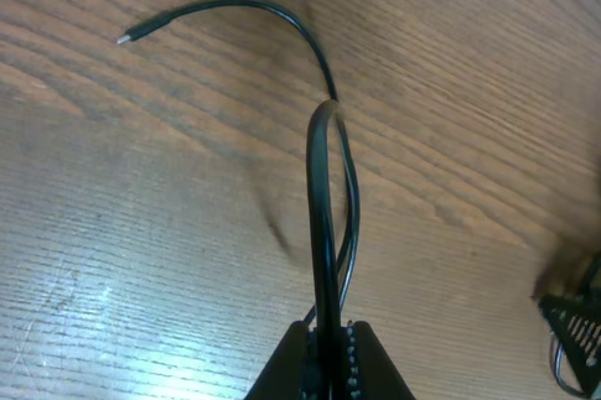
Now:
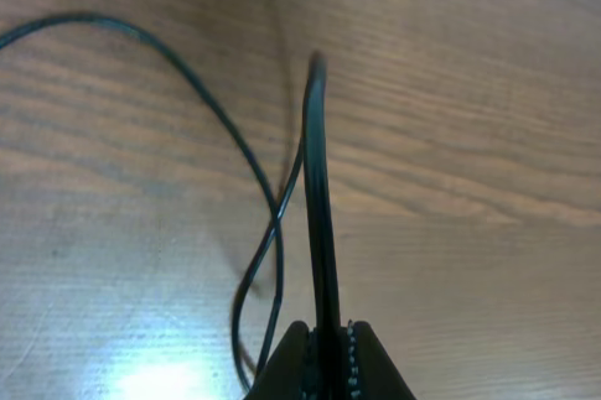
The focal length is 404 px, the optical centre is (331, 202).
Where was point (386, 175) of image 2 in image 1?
[514, 210]
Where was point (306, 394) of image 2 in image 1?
on the gripper
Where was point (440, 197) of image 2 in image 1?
[551, 236]
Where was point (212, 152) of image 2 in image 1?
[393, 167]
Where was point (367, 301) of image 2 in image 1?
[478, 312]
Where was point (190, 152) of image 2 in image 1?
[378, 164]
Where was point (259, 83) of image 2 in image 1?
[437, 118]
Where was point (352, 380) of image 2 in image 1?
on the gripper
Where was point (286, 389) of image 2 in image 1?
on the gripper
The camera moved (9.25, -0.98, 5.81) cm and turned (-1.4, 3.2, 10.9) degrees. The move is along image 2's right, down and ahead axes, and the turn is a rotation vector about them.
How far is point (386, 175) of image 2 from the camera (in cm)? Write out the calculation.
Same point in image 1: (514, 210)
Lens distortion: small
With the camera's turn undone = (514, 210) rotated by (1.4, -3.2, -10.9) degrees = (485, 168)
Disparity in x = 485 - 386 = 99 px
Pixels from centre = 485 - 331 = 154 px
Depth = (focal length * move right - pixels from centre * move ahead) / disparity = (404 * 9.25 - 154 * 5.81) / 99 = (3737 - 894.74) / 99 = 2842.26 / 99 = 28.7 cm
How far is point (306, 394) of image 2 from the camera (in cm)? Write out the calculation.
Same point in image 1: it moves with the camera, so can't triangulate
Depth: about 7.3 cm
